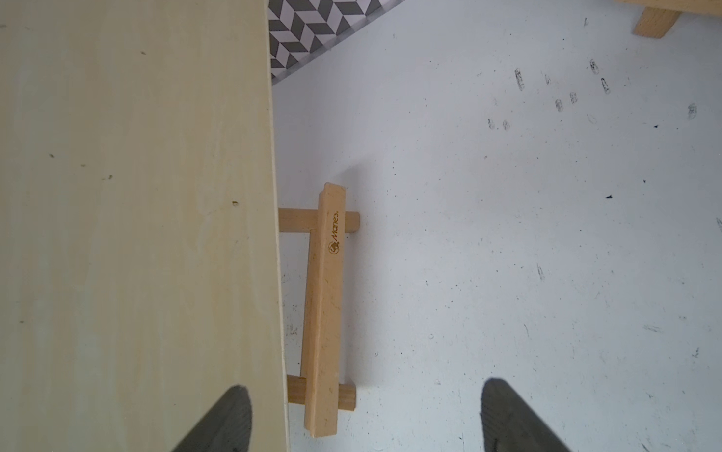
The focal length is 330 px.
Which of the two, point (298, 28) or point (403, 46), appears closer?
point (403, 46)

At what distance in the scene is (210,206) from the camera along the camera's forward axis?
0.206m

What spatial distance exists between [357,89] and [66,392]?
1.123 feet

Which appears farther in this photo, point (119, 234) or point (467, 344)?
point (467, 344)

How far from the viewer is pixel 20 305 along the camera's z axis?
15.0 cm

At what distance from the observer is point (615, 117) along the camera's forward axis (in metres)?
0.242

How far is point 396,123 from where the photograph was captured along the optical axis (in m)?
0.332

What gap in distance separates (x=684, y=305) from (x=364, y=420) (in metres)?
0.221

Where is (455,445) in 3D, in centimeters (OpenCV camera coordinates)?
(6.4, 14.2, 24.2)

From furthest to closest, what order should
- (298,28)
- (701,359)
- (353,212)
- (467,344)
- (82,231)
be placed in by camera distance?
(298,28)
(353,212)
(467,344)
(701,359)
(82,231)

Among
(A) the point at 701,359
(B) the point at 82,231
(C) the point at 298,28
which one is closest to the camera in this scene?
(B) the point at 82,231

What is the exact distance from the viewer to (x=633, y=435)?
20.1 centimetres

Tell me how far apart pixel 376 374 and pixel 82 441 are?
195mm

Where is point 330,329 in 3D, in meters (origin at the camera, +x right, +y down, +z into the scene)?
(-0.026, 0.080, 0.276)

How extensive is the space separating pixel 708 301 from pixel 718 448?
0.068m

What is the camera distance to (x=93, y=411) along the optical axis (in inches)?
6.32

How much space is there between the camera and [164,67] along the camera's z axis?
0.200 m

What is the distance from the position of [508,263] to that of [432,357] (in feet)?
0.286

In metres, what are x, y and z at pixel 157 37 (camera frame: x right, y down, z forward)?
(-0.134, -0.116, 0.201)

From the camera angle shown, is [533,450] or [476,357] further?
[476,357]

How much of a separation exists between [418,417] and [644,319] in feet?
0.511

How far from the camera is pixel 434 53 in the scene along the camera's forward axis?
0.332 metres

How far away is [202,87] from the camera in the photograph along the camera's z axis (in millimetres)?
215
